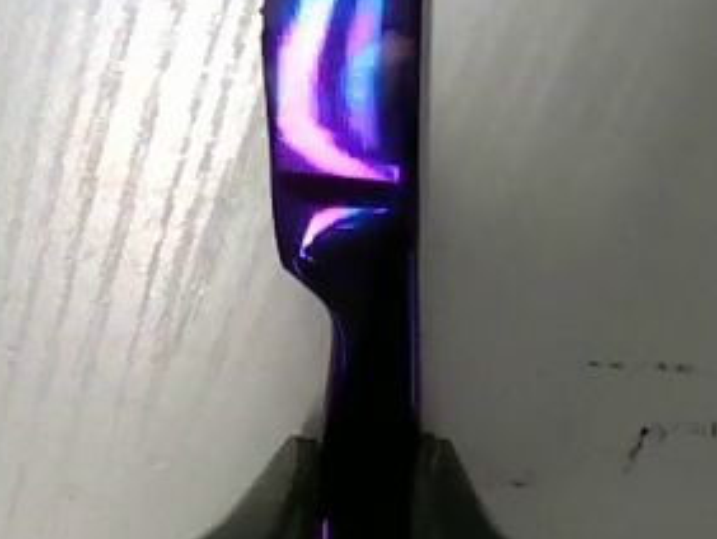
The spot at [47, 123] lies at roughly 13 cm from the camera.
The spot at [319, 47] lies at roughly 12 cm from the camera.
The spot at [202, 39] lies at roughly 13 cm from the camera.
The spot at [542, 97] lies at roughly 12 cm from the camera.
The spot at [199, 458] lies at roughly 15 cm from the camera.
